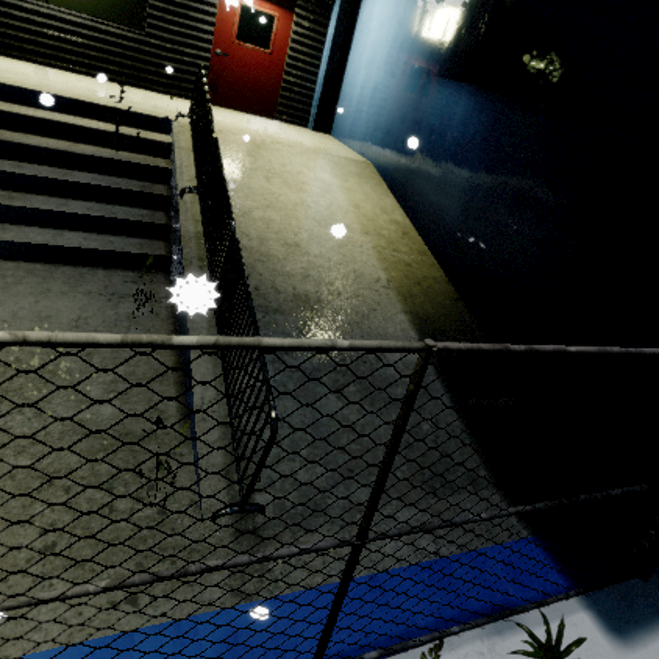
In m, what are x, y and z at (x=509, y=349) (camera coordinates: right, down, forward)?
(0.76, 0.08, 2.02)

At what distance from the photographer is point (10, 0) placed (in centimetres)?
879

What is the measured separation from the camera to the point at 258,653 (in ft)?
9.65

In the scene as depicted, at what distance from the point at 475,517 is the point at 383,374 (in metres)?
2.55

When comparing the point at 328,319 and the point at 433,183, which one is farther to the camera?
the point at 433,183

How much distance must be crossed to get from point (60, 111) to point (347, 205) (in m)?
4.33

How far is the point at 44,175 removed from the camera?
21.8 feet

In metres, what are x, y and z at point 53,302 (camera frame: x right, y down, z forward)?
(-2.77, -0.32, 5.53)

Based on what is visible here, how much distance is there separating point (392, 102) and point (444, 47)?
1.60m

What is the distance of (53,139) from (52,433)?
16.5 feet

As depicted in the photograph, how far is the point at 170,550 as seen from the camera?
3.37 meters

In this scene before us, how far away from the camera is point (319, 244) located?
21.5 ft

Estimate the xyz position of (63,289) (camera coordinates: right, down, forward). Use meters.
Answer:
(-2.81, -0.46, 5.78)

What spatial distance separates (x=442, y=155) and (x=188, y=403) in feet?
16.4

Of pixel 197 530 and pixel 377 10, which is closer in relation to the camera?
pixel 197 530

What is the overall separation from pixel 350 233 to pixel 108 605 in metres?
5.12

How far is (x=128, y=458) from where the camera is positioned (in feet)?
12.9

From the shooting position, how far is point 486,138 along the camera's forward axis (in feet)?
20.2

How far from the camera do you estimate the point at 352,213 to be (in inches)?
295

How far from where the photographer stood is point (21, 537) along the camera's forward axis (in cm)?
328

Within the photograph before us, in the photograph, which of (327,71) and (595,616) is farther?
(327,71)

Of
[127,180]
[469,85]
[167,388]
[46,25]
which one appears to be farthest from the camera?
[46,25]

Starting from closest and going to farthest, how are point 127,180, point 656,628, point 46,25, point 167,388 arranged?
point 656,628, point 167,388, point 127,180, point 46,25
